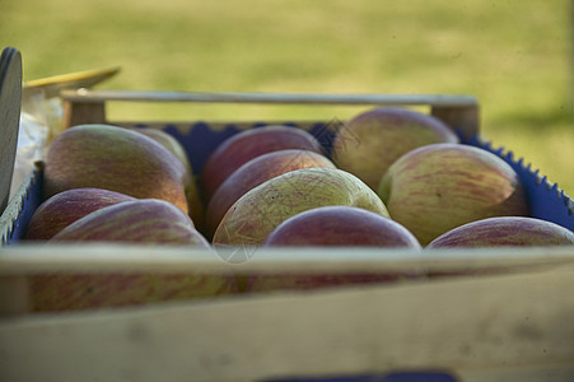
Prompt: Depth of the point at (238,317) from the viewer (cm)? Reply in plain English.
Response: Along the camera's viewing axis, the point at (238,317) is 39.1 centimeters out.

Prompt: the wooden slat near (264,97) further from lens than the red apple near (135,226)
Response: Yep.

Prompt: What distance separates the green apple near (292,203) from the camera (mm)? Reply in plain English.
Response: The distance from the camera to the green apple near (292,203) is 527 millimeters.

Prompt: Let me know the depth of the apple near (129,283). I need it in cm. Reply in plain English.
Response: The estimated depth of the apple near (129,283) from the camera is 44.5 centimeters.

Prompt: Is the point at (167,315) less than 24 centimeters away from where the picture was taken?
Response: Nope.

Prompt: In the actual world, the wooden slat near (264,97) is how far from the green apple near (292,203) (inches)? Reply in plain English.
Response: The estimated distance from the green apple near (292,203) to the wooden slat near (264,97) is 11.3 inches.

